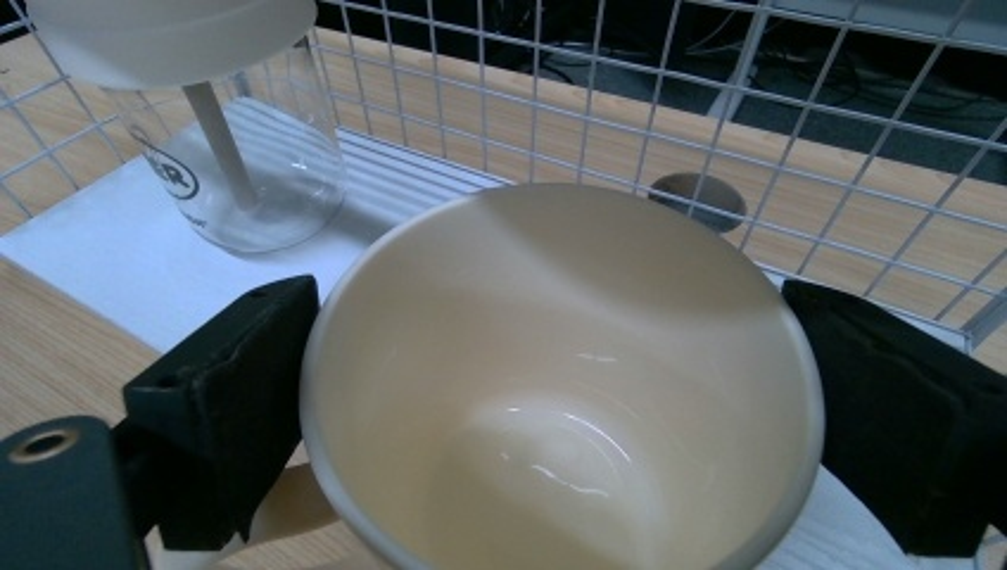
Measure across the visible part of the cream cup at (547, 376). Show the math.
Real size: about 7.9 cm
Edge pixels: (302, 376), (818, 376)
Apparent size = 818 - 302 = 516 px
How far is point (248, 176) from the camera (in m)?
0.190
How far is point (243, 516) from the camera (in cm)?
6.9
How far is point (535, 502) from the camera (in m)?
0.107
